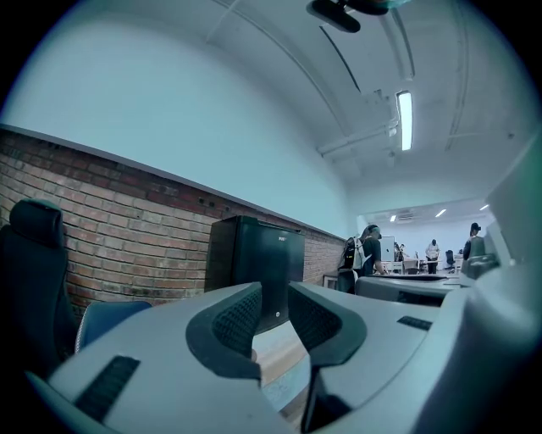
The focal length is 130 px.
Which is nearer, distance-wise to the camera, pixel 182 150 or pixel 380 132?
pixel 182 150

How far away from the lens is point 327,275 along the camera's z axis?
189.5 centimetres

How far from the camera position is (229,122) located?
0.820 meters

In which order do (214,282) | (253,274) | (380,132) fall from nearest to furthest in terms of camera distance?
(253,274) < (214,282) < (380,132)

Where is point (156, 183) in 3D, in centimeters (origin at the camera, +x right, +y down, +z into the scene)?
(-68.3, -20.3, 58.3)

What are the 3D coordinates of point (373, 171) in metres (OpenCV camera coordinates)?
(2.571, -1.202, 2.714)

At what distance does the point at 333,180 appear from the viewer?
7.722 ft

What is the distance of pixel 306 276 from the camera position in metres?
1.564

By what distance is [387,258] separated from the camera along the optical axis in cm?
305.1

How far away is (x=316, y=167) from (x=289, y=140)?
66.5 centimetres

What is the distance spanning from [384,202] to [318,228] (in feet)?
7.507

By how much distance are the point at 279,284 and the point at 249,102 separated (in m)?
1.499

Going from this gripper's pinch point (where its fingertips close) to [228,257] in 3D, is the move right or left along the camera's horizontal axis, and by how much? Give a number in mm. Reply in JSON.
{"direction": "left", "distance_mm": 184}

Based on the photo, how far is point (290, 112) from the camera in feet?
4.969

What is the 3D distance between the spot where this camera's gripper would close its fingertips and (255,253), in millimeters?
383

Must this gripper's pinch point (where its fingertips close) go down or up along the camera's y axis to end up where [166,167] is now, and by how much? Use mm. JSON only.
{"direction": "up", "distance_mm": 318}

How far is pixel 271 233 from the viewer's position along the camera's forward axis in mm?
536

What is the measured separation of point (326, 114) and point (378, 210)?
242.8 centimetres

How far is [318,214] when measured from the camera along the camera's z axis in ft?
5.515

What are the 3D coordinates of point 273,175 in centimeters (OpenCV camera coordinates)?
(0.7, -38.2, 112.4)

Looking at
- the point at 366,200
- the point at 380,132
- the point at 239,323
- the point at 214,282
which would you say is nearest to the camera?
the point at 239,323

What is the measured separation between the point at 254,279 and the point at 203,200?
623mm

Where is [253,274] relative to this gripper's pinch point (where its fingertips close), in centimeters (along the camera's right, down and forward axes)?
(-8.3, 16.0, 35.3)

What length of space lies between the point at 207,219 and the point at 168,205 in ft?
0.864

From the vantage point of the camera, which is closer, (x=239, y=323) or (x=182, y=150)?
(x=239, y=323)

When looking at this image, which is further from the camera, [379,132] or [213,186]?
[379,132]

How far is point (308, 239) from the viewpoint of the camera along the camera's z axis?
5.501ft
